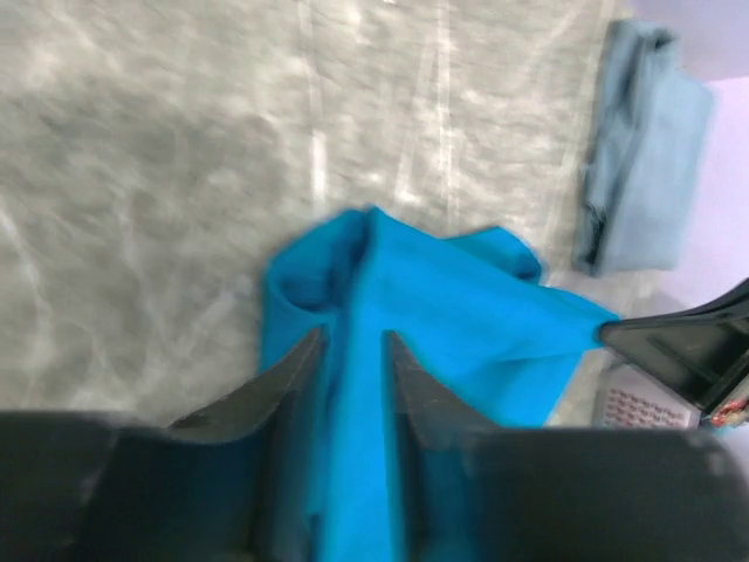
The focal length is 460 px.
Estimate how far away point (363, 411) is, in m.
0.23
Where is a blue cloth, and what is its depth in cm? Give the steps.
Pixel: (653, 110)
Endpoints: (624, 270), (669, 31)
Size in pixels = sqrt((669 - 624)^2 + (270 - 31)^2) = 243 px
True size: about 21.9 cm
Depth = focal length * true size / size in pixels = 460 * 21.9 / 243 = 41.5 cm
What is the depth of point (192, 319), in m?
0.20
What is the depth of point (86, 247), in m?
0.16
